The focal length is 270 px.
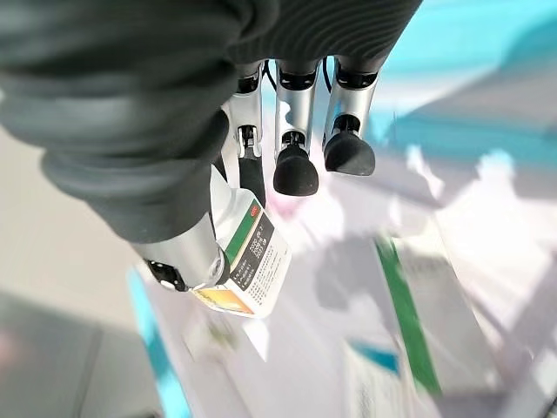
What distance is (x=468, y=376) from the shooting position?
0.244 metres

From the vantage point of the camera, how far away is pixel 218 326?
40.7cm

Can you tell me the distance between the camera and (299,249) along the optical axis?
0.439 meters

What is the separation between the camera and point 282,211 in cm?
49.1

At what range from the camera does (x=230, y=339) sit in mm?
405

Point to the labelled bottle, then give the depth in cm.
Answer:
(251,258), 11.5 cm

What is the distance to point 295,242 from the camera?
1.474 feet

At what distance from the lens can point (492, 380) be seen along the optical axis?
23.5cm
